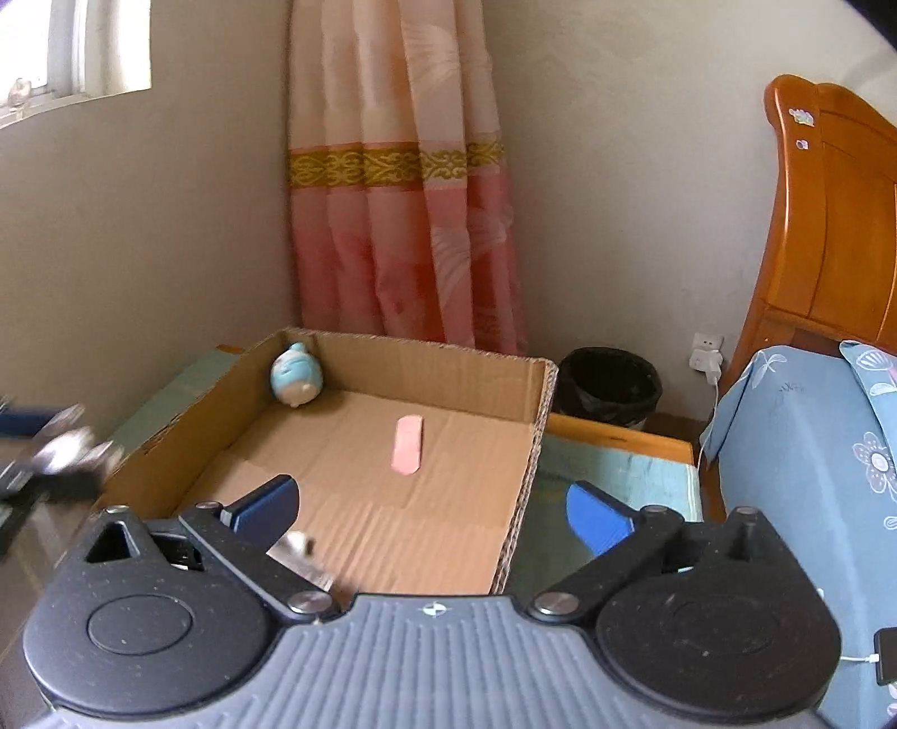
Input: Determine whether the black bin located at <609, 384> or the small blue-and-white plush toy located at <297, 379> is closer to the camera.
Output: small blue-and-white plush toy
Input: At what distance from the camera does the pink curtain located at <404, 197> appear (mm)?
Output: 587
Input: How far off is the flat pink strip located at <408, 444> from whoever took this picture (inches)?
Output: 13.0
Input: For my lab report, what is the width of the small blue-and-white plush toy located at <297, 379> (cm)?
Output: 5.2
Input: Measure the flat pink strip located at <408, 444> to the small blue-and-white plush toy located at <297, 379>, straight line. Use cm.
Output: 11.3
